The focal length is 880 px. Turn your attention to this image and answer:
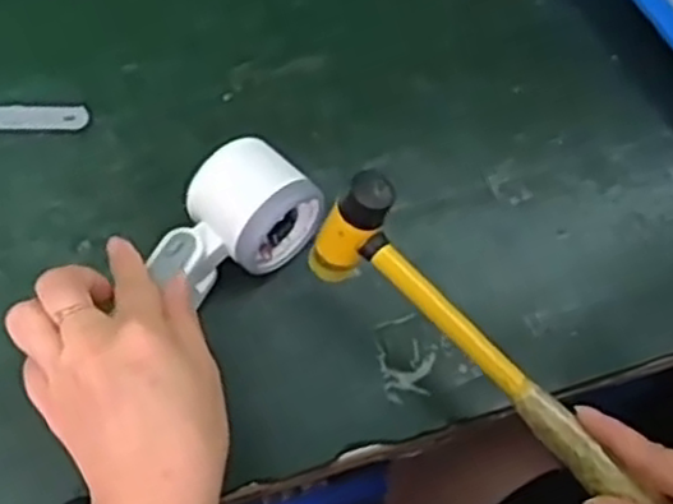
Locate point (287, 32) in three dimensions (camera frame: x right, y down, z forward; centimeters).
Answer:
(-3.1, -14.2, 58.1)

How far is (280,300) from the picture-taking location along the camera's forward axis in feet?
1.635

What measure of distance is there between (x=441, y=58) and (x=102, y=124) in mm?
216

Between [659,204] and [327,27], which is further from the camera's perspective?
[327,27]

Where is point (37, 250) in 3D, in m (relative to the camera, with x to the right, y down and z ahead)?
(-0.167, 0.000, 0.514)

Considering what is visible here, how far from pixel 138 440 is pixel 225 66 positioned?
0.267m

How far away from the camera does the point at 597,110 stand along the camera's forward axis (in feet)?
1.814

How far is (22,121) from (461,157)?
0.870ft

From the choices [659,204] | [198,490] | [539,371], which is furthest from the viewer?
[659,204]

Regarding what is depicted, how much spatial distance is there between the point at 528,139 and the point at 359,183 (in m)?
0.172

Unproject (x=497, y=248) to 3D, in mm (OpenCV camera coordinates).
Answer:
(94, -2, 508)

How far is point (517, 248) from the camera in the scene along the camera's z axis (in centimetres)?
50.8

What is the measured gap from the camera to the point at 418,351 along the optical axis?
1.594 ft

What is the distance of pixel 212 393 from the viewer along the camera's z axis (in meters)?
0.408

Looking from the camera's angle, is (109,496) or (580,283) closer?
(109,496)

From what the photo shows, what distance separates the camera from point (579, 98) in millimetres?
558

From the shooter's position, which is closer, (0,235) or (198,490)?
(198,490)

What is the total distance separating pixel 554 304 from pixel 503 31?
0.666 feet

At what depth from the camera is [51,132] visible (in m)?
0.546

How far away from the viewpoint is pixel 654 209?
525 millimetres

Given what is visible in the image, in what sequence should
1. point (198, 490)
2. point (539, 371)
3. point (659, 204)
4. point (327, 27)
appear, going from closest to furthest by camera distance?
point (198, 490)
point (539, 371)
point (659, 204)
point (327, 27)

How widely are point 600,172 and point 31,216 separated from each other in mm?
338

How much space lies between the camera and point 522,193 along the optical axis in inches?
21.24
